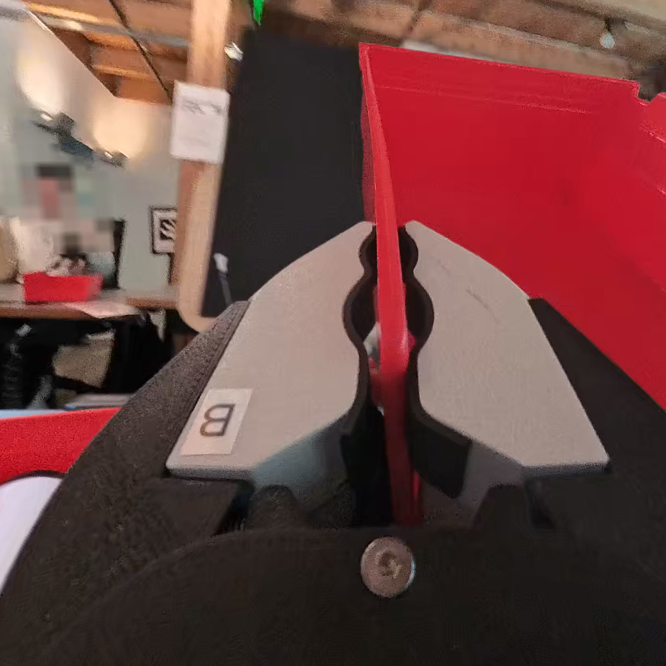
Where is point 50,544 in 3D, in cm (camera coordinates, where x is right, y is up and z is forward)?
(-3.4, -2.5, 6.6)

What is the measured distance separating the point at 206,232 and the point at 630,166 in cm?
47.5

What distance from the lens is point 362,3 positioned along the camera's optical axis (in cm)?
373.1

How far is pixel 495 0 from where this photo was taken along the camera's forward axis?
11.421ft

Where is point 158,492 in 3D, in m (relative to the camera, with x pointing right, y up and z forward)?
(-0.023, -0.020, 0.069)

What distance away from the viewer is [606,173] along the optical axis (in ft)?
0.991

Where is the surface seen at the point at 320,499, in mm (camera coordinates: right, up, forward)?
(-1, -26, 80)

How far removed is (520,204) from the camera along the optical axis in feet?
1.076

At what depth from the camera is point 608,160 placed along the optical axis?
302 millimetres

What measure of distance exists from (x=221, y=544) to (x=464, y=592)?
28 mm

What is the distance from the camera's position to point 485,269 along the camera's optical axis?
99 mm

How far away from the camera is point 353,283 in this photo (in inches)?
3.90

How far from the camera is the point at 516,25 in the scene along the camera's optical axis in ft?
12.539

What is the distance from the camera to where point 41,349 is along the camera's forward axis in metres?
2.036
